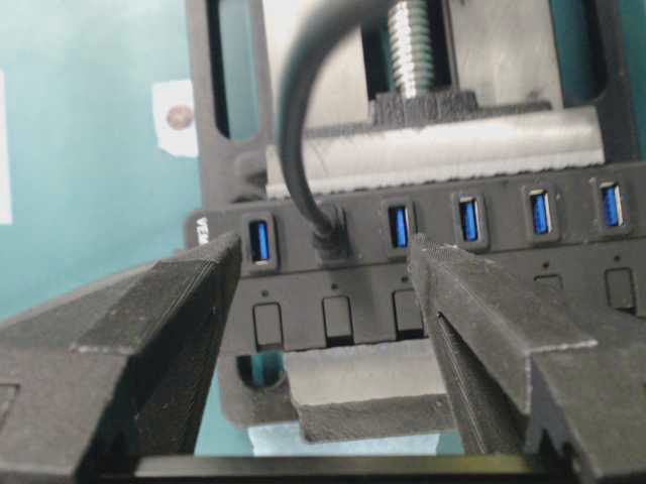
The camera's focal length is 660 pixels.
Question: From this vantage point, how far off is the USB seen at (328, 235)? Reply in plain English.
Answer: Along the camera's viewing axis, the USB seen at (328, 235) is 0.174m out.

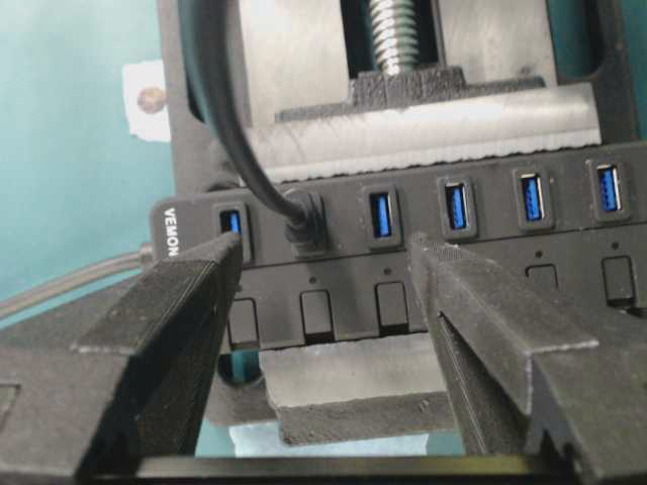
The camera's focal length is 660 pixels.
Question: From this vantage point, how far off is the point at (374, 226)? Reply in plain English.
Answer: Along the camera's viewing axis, the point at (374, 226) is 0.179m out.

